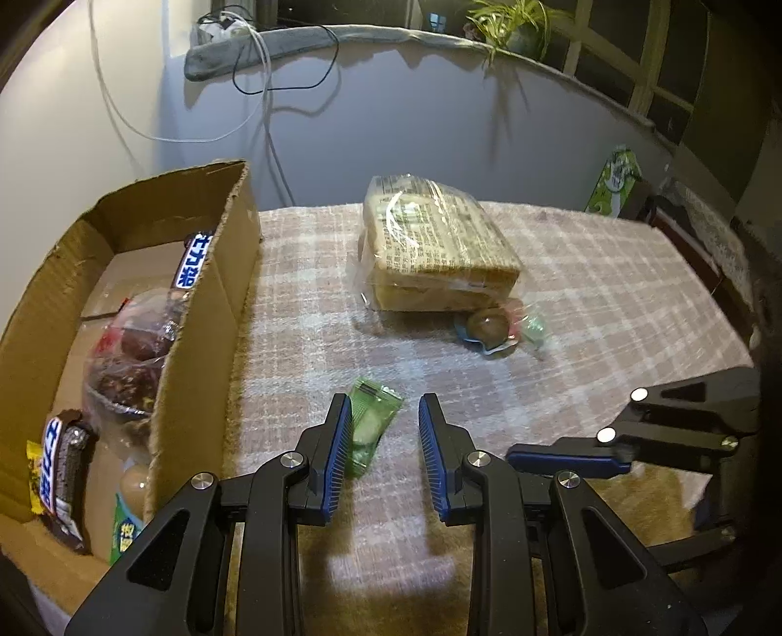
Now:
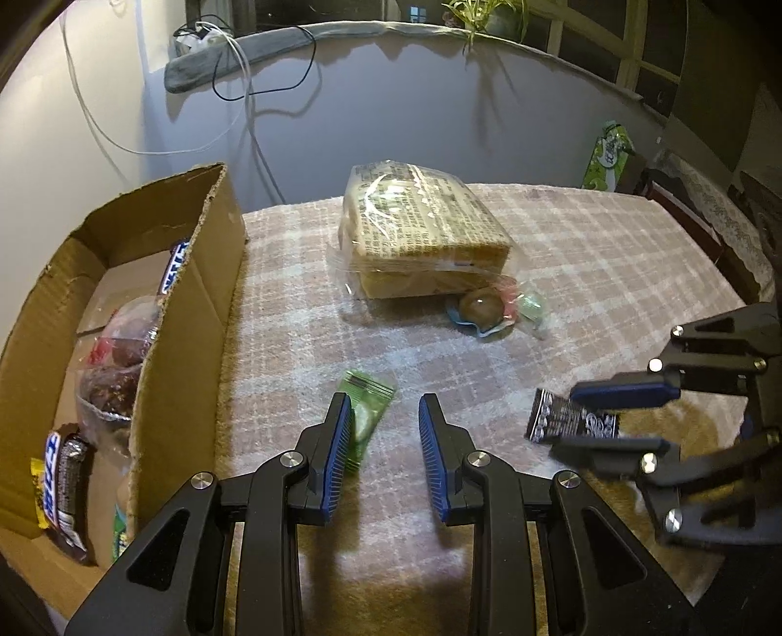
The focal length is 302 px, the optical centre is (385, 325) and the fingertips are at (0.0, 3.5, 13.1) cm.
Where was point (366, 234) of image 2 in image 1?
[388, 249]
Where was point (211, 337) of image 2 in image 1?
[225, 335]
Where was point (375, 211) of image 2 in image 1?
[397, 227]
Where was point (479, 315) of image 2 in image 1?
[486, 333]
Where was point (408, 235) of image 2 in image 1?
[428, 254]
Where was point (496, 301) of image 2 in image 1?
[502, 321]
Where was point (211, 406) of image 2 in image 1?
[222, 403]
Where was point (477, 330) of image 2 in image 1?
[482, 347]
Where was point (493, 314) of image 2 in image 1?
[499, 333]
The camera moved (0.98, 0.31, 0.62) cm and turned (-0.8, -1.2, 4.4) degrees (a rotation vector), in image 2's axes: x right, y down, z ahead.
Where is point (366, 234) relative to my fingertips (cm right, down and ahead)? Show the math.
Match in image 1: (388, 249)
Lens distortion: small
Corrected for the turn = (388, 249) rotated by (0.8, 1.2, -4.4) degrees = (388, 244)
Parallax in x = 388 - 366 = 22 px
Pixels from centre = 388 - 385 = 3 px
Depth = (focal length * move right - pixels from centre * move ahead) / parallax = (302 * 0.98 - 3 * 0.62) / 22 = (295.96 - 1.86) / 22 = 294.1 / 22 = 13.4 cm
Right of the camera ~ -0.8 cm
Down from the camera ~ -4.2 cm
From the fingertips = (right, down, depth) - fingertips = (-0.8, -4.2, 13.4) - (0.0, 3.5, 13.1) = (-0.8, -7.7, 0.3) cm
Is that point where the fingertips would close? no
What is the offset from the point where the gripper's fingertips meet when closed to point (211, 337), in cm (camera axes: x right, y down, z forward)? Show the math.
Match in image 1: (225, 335)
Lens distortion: too large to triangulate
Depth ~ 12.9 cm
Right of the camera ~ -8.5 cm
Down from the camera ~ 0.6 cm
From the fingertips = (right, down, depth) - fingertips = (-8.5, 0.6, 12.9) - (0.0, 3.5, 13.1) = (-8.5, -2.9, -0.2) cm
Is that point where the fingertips would close? no
